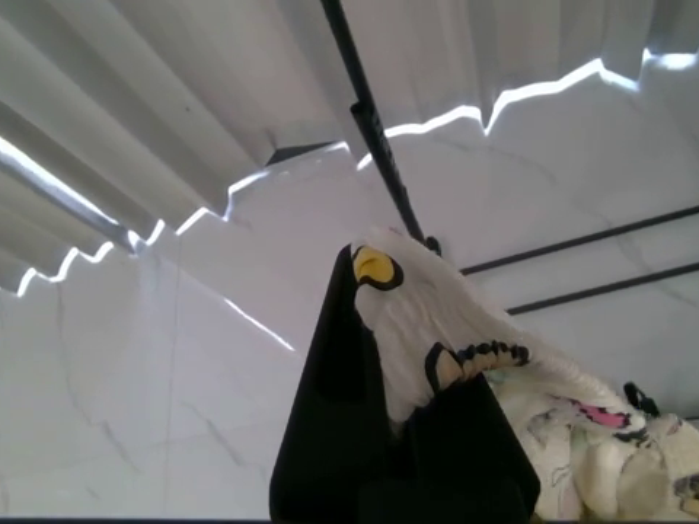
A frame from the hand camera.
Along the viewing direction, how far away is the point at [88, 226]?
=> 162.4 cm
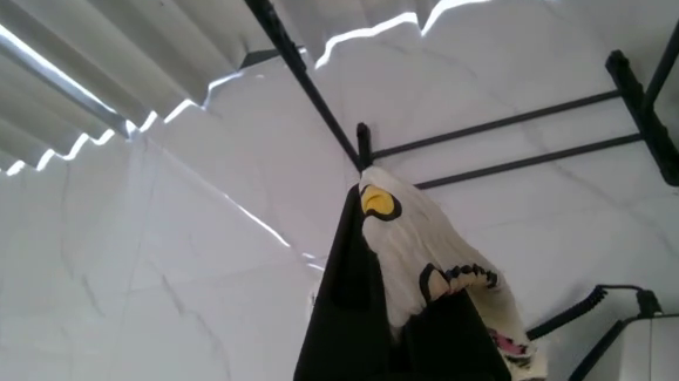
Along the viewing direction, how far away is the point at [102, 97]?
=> 154.9 cm
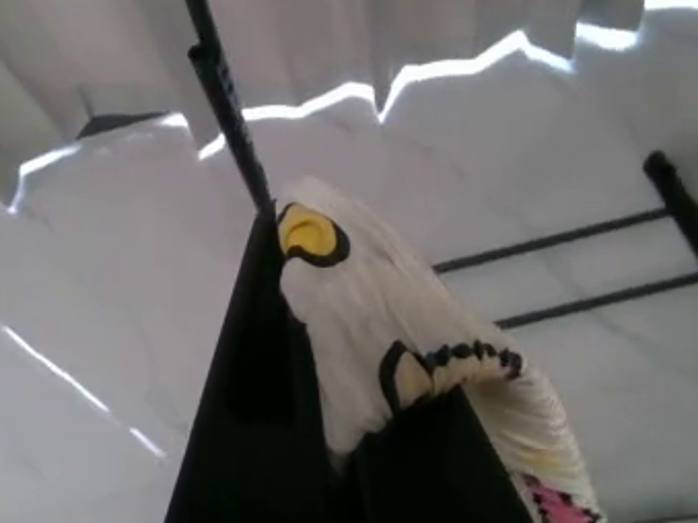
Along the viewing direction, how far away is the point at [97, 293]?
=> 140.7 cm
